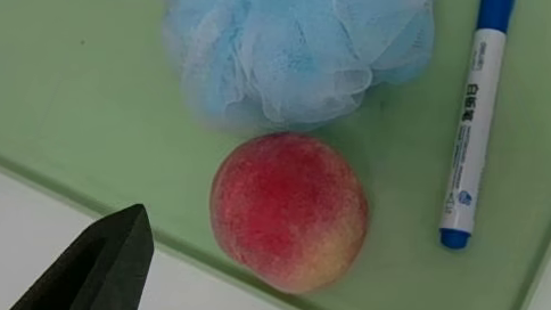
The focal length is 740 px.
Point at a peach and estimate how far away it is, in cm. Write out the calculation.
Location: (287, 196)
Endpoints: (224, 163), (357, 256)
Size in the image = √((357 - 224)² + (256 - 163)²) = 162 px
Physical size ≈ 7.3 cm
Distance = focal length × physical size / size in the image = 740 × 7.3 / 162 = 33.3 cm
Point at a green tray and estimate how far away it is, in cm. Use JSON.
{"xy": [44, 88], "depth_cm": 43.1}
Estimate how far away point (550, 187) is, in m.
0.36
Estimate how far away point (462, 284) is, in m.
0.36
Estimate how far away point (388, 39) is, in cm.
29.8
